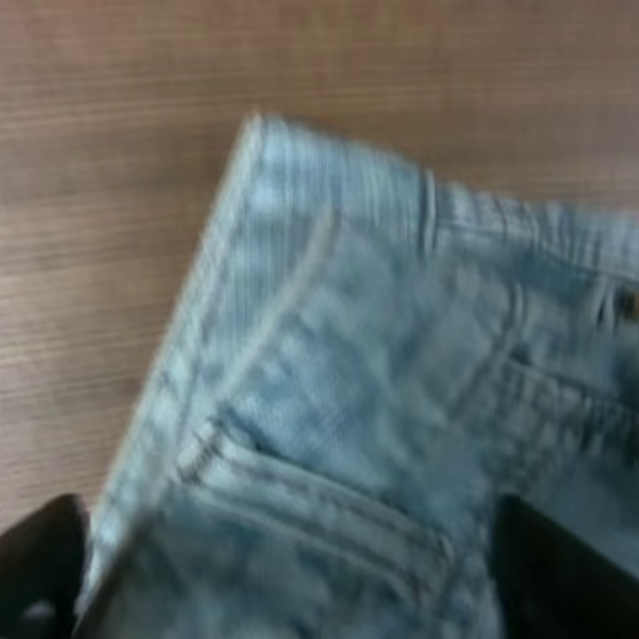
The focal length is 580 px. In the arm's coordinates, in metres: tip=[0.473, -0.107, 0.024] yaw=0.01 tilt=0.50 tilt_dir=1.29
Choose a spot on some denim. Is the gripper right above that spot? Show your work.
Denim: at (418, 364)
Where the gripper would land: (273, 490)
Gap right in the image ~ 0.031 m
Gap up in the image ~ 0.026 m
Image right, in the arm's axes = (cos(yaw), sin(yaw)) = (cos(0.01), sin(0.01)) = (1.000, 0.010)
Image up, in the arm's axes = (-sin(yaw), cos(yaw)) = (-0.010, 1.000)
Move = gap right * image right + gap up * image up = 0.031 * (1.000, 0.010) + 0.026 * (-0.010, 1.000) = (0.031, 0.026) m
Target = tip + move = (0.473, -0.107) + (0.031, 0.026) = (0.504, -0.081) m
Length of the move = sqrt(0.031**2 + 0.026**2) = 0.040 m
Lined up (within 0.02 m)? 0.040 >= 0.02, so no
